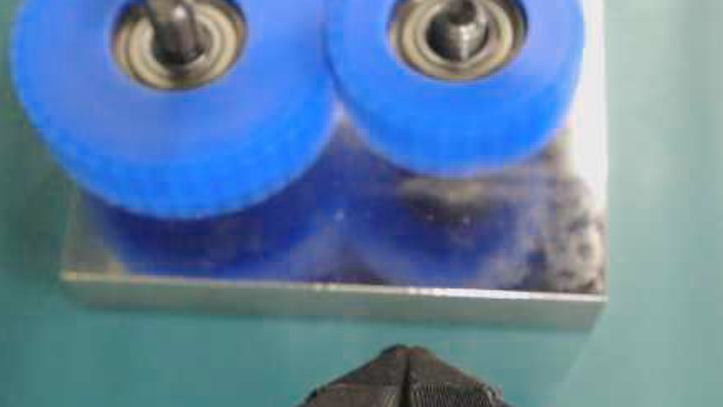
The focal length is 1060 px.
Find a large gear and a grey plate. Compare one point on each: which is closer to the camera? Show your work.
Large gear: pixel (172, 75), depth ≈ 25.8 cm
Grey plate: pixel (335, 297), depth ≈ 28.5 cm
Depths: 25.8 < 28.5
Closer to the camera: large gear
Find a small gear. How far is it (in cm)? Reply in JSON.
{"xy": [460, 47], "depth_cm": 24.3}
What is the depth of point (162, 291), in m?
0.288
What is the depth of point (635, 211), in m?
0.314
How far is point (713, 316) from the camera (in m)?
0.303
